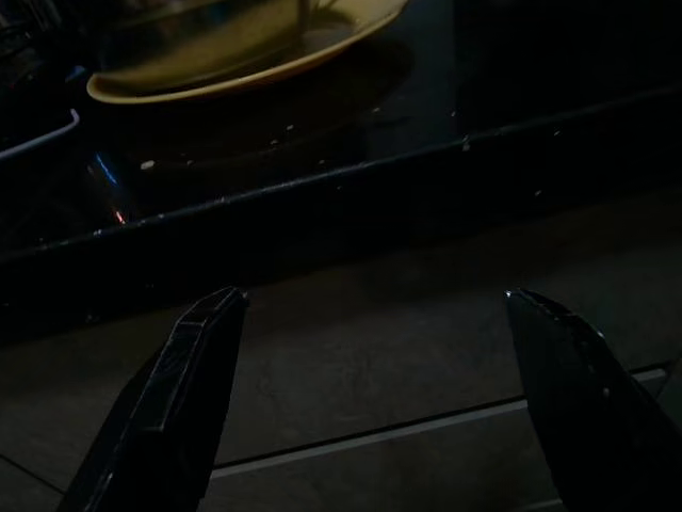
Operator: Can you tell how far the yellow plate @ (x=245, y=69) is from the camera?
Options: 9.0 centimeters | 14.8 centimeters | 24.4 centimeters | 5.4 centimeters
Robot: 24.4 centimeters
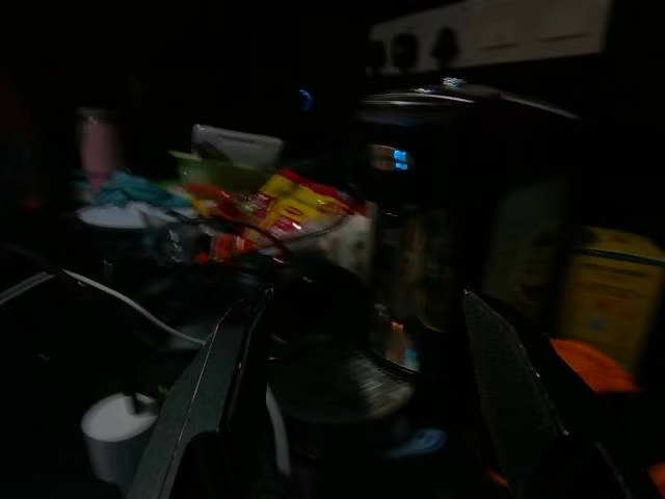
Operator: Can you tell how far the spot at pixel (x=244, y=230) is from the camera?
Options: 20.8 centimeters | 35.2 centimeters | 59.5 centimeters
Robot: 59.5 centimeters
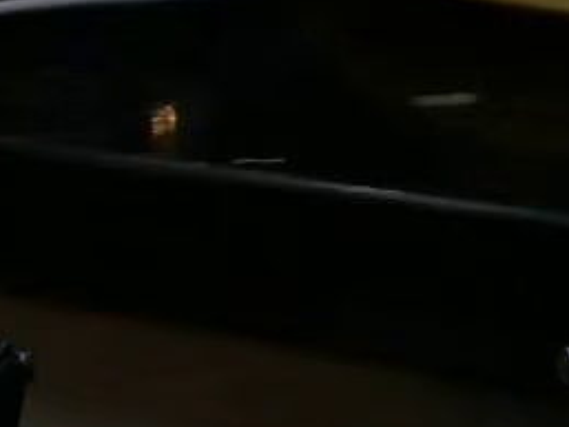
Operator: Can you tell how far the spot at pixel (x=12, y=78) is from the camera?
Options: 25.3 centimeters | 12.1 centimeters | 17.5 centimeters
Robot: 25.3 centimeters
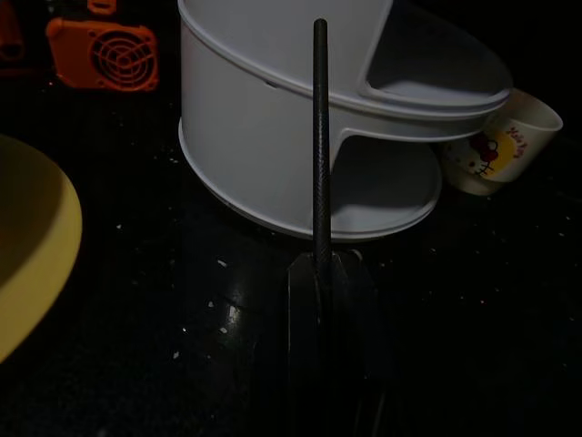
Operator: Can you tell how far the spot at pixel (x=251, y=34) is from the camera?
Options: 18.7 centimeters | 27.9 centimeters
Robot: 18.7 centimeters
